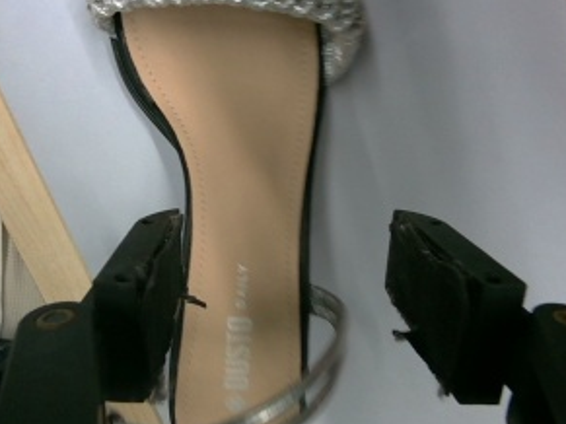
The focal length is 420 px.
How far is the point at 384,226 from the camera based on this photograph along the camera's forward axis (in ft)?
0.695

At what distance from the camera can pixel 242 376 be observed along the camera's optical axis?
16.4 centimetres

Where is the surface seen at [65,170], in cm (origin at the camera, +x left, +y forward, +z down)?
(9.8, 18.2, -1.9)

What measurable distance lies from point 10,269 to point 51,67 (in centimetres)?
15.8

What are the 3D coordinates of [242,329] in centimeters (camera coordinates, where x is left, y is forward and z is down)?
(1.6, 16.5, 4.6)

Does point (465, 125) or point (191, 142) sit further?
point (465, 125)

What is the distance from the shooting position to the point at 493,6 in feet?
0.647

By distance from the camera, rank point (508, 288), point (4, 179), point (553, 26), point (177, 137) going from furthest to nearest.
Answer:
point (553, 26) → point (4, 179) → point (177, 137) → point (508, 288)

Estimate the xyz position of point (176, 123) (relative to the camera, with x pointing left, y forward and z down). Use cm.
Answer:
(4.1, 15.8, -3.4)

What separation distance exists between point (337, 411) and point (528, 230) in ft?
0.449

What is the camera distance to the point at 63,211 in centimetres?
18.6

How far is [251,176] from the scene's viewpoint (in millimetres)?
162

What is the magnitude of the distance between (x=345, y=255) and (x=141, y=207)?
10.1cm

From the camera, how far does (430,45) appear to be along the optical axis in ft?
0.645

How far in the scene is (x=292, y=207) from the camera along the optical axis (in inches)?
6.54

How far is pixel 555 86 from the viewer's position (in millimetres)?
210

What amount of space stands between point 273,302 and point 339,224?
0.196 ft

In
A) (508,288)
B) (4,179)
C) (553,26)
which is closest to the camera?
(508,288)

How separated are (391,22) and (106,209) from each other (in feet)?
0.505

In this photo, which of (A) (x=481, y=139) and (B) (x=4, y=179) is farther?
(A) (x=481, y=139)

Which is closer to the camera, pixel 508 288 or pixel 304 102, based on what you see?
pixel 508 288

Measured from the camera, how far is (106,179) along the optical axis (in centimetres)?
18.6

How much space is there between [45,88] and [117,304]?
145 millimetres
